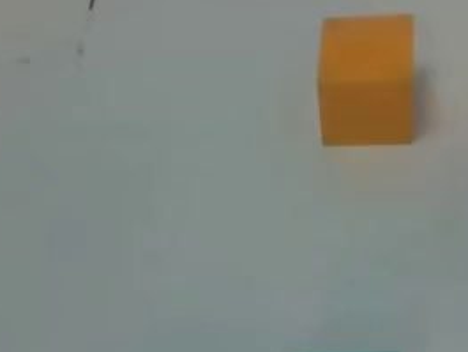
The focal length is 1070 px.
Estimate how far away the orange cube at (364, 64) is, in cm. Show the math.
Actual span ≈ 5.4 cm
Opposite edges: (364, 18), (366, 144)
Span in the image = sqrt((366 - 364)^2 + (144 - 18)^2) = 126 px
Distance from the camera = focal length * actual span / span in the image = 1070 * 5.4 / 126 = 45.9 cm
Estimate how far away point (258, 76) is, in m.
0.526
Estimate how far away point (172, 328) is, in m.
0.438
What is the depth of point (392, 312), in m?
0.431
